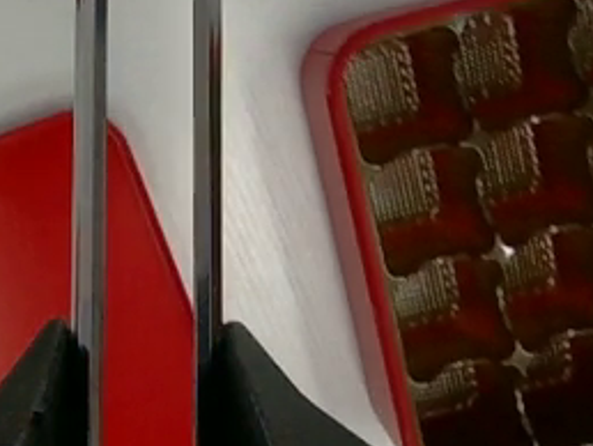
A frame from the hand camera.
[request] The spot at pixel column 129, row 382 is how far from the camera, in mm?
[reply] 375
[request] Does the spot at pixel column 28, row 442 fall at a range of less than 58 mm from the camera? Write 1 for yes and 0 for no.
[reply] 0
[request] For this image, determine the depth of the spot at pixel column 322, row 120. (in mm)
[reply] 328
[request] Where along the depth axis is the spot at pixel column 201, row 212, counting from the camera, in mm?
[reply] 368
